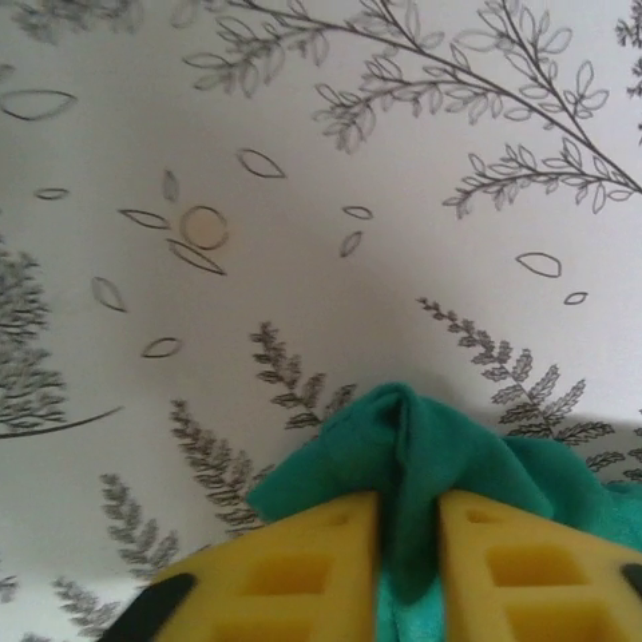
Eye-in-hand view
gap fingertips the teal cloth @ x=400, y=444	1.6 centimeters
